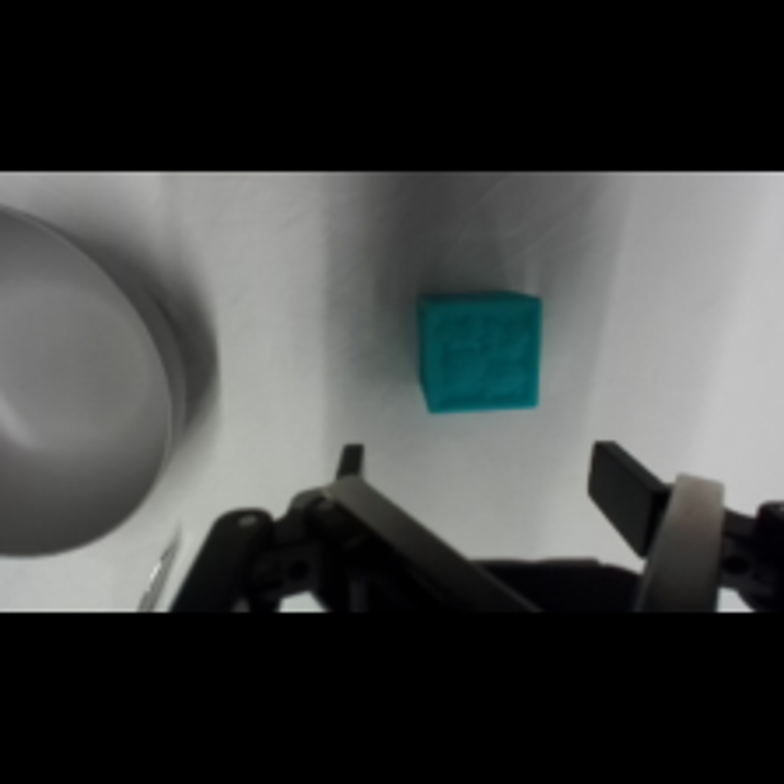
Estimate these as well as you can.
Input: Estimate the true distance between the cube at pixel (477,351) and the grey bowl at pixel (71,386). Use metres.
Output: 0.238 metres
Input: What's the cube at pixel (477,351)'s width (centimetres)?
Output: 5.7 centimetres
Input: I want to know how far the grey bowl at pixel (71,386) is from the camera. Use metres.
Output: 0.252 metres
